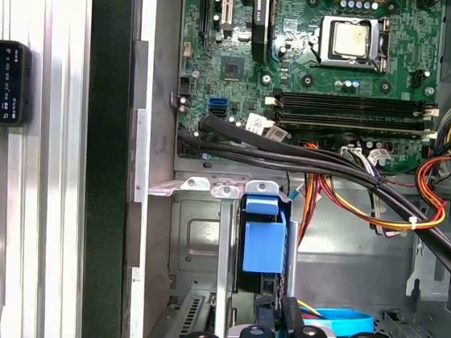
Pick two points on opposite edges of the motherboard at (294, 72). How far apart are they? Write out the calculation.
True size ≈ 24.5 cm
Endpoints: (181, 66), (437, 80)
Apparent size = √((437 − 181)² + (80 − 66)²) = 256 px
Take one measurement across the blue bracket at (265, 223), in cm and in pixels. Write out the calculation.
True size ≈ 4.0 cm
Endpoints: (263, 272), (267, 196)
Apparent size = √((267 − 263)² + (272 − 196)²) = 76 px
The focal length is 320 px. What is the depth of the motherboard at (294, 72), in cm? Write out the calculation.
Distance from the camera = focal length × true size ÷ apparent size = 320 × 24.5 ÷ 256 = 30.6 cm
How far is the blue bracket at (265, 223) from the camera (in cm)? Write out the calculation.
Distance from the camera = focal length × true size ÷ apparent size = 320 × 4.0 ÷ 76 = 16.8 cm
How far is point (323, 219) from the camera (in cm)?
32.4
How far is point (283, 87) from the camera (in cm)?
29.9
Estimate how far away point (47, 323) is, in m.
0.32
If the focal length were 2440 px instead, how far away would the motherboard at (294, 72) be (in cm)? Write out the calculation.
Distance from the camera = focal length × true size ÷ apparent size = 2440 × 24.5 ÷ 256 = 233.5 cm
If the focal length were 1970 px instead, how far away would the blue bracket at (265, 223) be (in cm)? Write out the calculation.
Distance from the camera = focal length × true size ÷ apparent size = 1970 × 4.0 ÷ 76 = 103.7 cm
